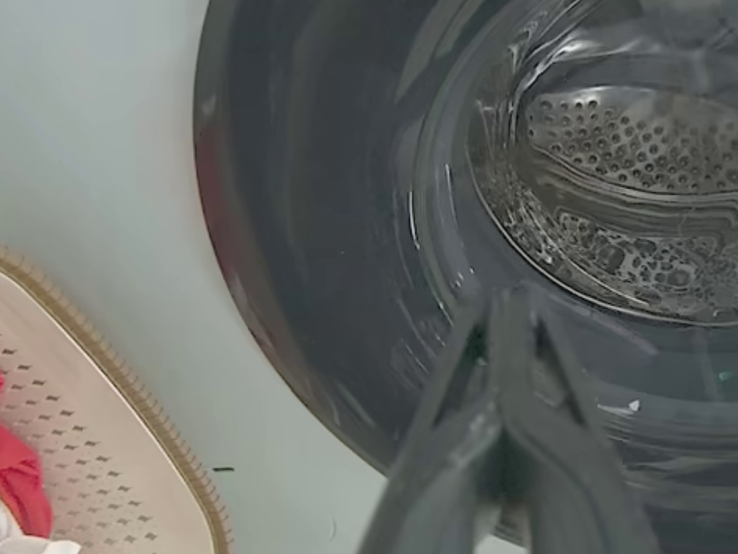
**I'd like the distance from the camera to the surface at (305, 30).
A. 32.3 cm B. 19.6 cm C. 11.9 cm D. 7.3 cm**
A. 32.3 cm

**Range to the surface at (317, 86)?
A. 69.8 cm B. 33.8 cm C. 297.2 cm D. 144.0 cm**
B. 33.8 cm

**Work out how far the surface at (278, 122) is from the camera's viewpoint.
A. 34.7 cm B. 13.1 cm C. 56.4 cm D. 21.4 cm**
A. 34.7 cm

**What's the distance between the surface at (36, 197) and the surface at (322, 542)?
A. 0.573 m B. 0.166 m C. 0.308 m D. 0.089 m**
C. 0.308 m

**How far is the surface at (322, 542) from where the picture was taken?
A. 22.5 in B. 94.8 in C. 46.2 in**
A. 22.5 in

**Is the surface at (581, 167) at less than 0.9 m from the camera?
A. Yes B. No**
A. Yes

